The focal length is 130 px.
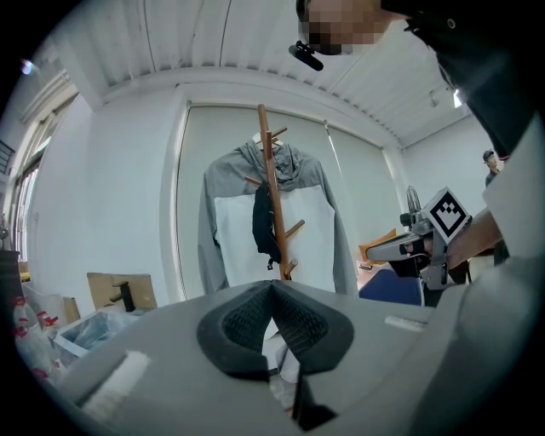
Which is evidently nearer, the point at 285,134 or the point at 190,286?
the point at 190,286

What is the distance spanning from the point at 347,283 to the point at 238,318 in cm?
47.6

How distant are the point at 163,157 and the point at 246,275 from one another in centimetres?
90.0

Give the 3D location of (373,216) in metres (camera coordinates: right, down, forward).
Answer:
(1.410, -0.002, 1.514)

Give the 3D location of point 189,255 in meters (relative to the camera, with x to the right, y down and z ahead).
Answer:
(-0.570, 0.266, 0.784)

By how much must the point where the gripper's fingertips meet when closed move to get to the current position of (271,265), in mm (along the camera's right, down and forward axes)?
(-10, 92, 260)

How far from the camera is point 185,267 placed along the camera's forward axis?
0.757 metres

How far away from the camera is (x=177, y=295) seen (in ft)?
2.124

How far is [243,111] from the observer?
3.820 ft

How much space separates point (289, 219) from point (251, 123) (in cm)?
125.1

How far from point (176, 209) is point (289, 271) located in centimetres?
89.9

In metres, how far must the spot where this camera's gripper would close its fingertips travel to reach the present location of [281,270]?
0.291

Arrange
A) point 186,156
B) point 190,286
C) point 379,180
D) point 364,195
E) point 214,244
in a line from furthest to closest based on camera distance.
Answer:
1. point 379,180
2. point 364,195
3. point 186,156
4. point 190,286
5. point 214,244

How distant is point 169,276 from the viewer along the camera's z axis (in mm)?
608

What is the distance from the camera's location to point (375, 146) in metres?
2.069

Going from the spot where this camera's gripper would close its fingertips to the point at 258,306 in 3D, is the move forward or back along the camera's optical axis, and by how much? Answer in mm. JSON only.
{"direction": "back", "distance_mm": 25}

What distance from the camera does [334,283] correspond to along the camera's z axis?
1.316 ft

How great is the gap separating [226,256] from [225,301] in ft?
1.058

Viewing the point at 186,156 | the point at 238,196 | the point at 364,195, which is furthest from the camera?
the point at 364,195

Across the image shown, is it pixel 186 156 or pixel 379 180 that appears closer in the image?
pixel 186 156

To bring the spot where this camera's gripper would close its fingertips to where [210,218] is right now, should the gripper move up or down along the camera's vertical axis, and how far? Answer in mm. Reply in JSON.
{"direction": "up", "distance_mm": 48}

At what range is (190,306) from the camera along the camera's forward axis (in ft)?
0.202

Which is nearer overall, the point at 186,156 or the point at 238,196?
the point at 238,196

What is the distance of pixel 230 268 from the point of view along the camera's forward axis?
0.368 metres

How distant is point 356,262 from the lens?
1273mm

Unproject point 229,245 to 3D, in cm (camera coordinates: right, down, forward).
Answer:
(-13.2, 9.0, 38.6)

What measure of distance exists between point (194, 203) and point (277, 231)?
75.9 centimetres
